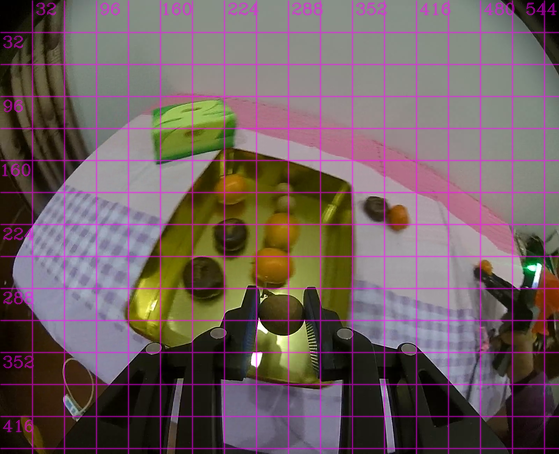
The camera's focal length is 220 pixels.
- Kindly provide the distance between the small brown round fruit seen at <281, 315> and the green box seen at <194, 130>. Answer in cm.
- 28.7 cm
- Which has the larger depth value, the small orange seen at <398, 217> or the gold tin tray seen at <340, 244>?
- the small orange
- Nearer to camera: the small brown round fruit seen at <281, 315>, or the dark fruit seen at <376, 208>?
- the small brown round fruit
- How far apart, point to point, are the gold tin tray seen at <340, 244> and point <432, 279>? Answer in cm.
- 17.2 cm
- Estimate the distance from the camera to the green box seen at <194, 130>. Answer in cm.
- 27.0 cm
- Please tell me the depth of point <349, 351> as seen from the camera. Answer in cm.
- 6.7 cm
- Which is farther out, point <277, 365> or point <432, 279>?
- point <432, 279>
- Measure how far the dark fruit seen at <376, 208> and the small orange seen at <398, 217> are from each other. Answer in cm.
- 3.7 cm
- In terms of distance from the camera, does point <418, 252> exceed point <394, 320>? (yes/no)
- yes
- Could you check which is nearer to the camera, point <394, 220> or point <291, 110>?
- point <394, 220>
